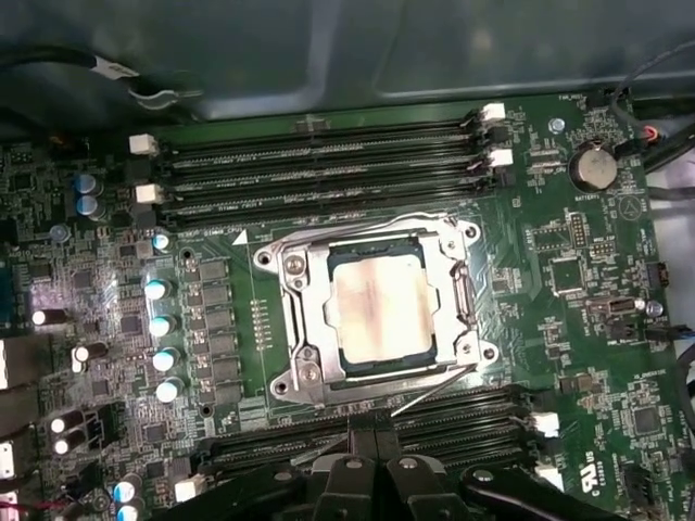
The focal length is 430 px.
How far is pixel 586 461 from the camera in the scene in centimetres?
19.9

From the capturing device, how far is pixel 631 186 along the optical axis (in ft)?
0.694

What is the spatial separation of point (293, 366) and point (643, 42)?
0.197 meters

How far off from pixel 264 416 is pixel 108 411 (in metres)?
0.063

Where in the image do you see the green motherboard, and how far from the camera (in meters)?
[565, 232], 0.205 meters

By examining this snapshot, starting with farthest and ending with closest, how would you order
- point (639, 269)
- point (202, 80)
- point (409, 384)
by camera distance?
point (639, 269) > point (409, 384) > point (202, 80)

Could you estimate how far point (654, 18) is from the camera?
0.159 meters

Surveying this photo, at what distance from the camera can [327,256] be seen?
184 millimetres

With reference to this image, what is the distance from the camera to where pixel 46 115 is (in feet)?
0.527

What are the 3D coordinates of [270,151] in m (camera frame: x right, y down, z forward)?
(-0.033, -0.050, 0.189)

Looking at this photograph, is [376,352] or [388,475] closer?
[388,475]

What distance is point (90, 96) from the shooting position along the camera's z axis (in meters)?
0.156

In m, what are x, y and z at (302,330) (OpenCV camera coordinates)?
(-0.018, 0.028, 0.182)

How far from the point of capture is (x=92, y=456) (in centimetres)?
17.3

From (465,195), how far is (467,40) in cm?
6.6

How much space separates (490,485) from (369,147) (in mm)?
144

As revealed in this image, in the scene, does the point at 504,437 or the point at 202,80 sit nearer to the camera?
the point at 202,80

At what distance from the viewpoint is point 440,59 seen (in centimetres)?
16.6
